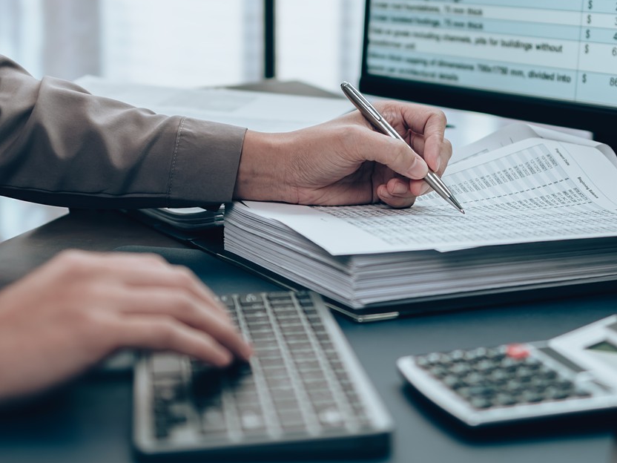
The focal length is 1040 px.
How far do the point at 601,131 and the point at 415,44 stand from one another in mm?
292

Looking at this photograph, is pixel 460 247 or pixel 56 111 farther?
pixel 56 111

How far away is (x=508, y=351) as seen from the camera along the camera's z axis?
2.21 ft

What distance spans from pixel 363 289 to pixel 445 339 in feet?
0.26

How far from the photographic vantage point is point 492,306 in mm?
829

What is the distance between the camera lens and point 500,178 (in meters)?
1.06

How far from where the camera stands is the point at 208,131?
1.02m

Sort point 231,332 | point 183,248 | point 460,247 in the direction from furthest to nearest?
point 183,248 > point 460,247 > point 231,332

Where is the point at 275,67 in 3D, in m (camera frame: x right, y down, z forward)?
(-0.06, -0.30, 1.88)

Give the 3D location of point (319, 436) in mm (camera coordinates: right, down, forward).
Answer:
(7, 111, 578)

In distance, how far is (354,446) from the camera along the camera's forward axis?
582mm

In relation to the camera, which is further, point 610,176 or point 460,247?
point 610,176

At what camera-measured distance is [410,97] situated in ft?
4.17

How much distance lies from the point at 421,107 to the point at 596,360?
20.9 inches

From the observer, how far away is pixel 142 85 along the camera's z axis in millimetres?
1450

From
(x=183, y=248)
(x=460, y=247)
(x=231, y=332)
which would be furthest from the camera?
(x=183, y=248)

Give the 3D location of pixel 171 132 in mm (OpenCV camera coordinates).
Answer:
(-134, -97, 1022)

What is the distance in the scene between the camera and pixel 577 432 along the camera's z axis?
2.03ft

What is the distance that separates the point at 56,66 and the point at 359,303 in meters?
1.34

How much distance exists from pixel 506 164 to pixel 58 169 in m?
0.46

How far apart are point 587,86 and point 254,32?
94 cm

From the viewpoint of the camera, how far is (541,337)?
2.49ft

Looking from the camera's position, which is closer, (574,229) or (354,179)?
(574,229)
